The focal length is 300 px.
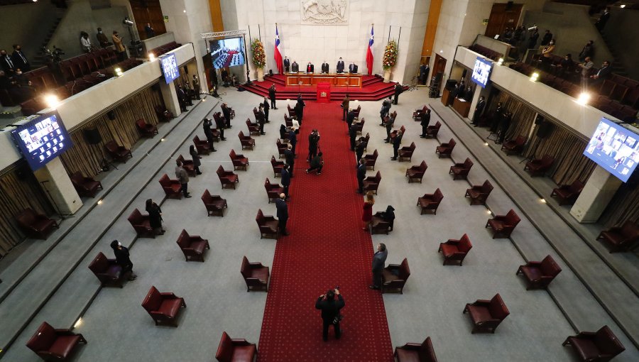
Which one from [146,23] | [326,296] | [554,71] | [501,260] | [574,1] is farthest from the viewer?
[146,23]

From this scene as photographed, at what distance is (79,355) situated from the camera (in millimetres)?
6270

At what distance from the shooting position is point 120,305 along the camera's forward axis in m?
7.32

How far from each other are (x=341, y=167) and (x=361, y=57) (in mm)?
14300

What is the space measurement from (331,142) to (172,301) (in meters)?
10.3

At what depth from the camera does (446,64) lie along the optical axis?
790 inches

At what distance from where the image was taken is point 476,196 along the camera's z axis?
10648mm

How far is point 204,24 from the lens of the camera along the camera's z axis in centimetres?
2022

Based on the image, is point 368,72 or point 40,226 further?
point 368,72

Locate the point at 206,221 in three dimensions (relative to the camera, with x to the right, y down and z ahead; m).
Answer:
(-3.81, 1.37, 10.02)

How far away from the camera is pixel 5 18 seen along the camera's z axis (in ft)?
40.9

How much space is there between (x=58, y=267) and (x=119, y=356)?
3650 mm

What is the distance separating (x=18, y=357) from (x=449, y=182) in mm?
13451

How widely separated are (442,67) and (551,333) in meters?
19.3

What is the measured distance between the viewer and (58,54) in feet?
37.4

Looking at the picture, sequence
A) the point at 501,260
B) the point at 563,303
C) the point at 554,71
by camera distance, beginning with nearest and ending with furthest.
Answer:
the point at 563,303 < the point at 501,260 < the point at 554,71

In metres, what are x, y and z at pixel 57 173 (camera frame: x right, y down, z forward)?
(-8.17, -0.23, 9.28)

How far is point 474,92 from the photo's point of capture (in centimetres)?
1703

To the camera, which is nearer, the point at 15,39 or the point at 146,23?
the point at 15,39

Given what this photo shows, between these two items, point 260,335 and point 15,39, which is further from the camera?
point 15,39

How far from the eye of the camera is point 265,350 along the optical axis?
6418mm

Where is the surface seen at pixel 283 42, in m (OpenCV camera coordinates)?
(-2.77, -10.74, 23.08)

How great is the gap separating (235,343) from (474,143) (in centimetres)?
1384
